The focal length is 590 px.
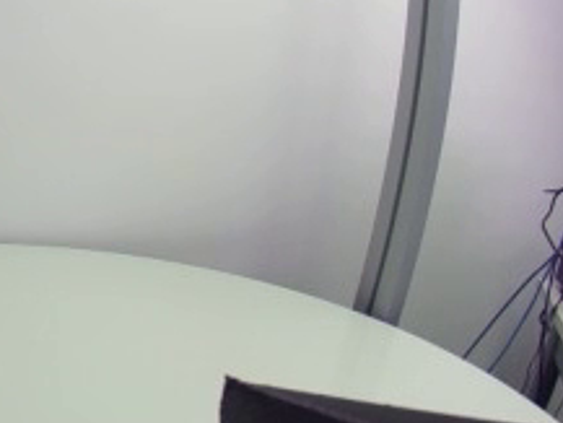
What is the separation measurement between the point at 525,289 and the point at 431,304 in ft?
0.919

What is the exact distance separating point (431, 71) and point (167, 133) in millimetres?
376

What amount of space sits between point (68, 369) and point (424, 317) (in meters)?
0.880

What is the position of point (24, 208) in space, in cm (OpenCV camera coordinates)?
(-34.3, -0.5, 74.0)

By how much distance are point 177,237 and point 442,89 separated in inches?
17.16

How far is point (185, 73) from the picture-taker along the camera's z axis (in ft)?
2.656

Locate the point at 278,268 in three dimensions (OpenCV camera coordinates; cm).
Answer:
(-0.3, 9.2, 97.5)

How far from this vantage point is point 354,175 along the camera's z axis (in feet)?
3.293

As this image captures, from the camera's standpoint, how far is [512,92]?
1170 millimetres

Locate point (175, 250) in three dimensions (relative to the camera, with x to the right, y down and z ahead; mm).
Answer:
(-159, 58, 871)

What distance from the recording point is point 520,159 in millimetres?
1229

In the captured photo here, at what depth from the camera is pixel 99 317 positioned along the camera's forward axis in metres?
0.565

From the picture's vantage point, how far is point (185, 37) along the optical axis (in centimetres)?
79.7

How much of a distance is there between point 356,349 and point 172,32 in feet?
1.567

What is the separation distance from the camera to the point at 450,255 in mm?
1176

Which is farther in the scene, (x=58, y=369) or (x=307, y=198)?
(x=307, y=198)

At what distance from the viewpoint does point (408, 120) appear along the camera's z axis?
74.0 cm

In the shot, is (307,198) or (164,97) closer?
(164,97)

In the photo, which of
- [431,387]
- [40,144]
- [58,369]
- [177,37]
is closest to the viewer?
[58,369]

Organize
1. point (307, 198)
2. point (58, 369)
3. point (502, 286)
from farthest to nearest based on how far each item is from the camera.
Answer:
1. point (502, 286)
2. point (307, 198)
3. point (58, 369)

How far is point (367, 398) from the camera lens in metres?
0.528

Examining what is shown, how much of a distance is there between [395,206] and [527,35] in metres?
0.681

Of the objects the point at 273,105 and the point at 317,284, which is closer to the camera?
the point at 273,105
